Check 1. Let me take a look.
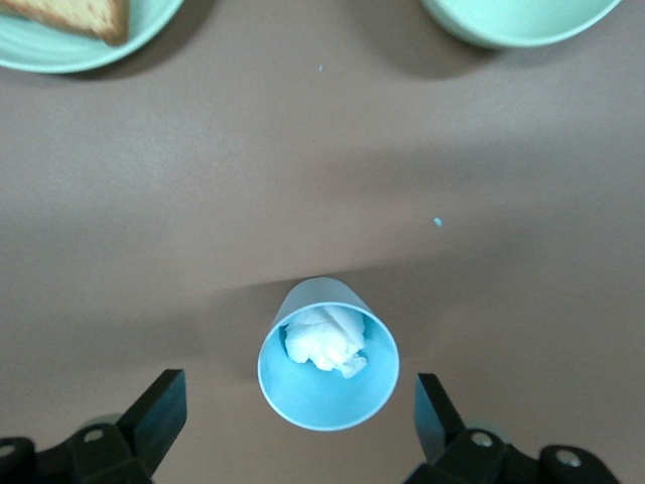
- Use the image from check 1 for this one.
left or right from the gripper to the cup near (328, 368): Right.
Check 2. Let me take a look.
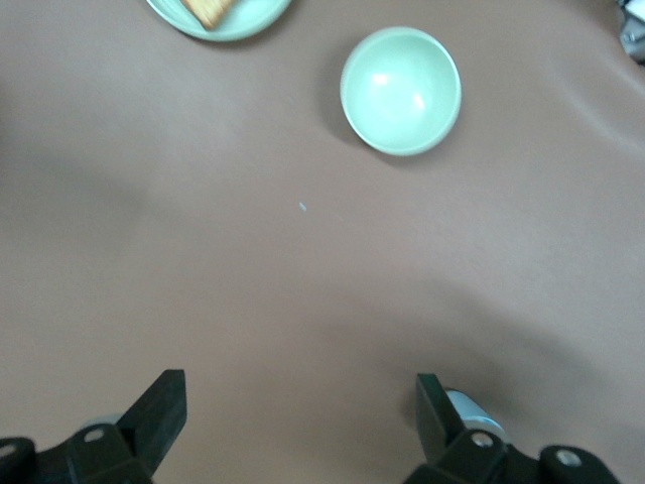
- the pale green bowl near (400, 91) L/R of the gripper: Right.
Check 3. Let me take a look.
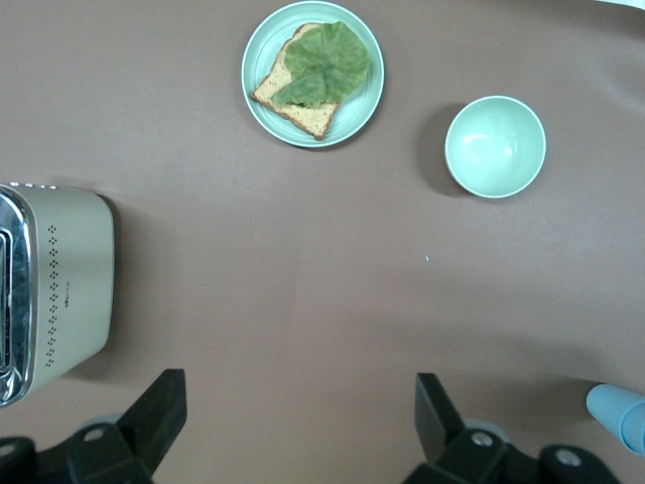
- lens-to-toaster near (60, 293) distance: 466 mm.
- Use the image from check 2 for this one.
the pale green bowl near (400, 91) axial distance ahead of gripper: 334 mm.
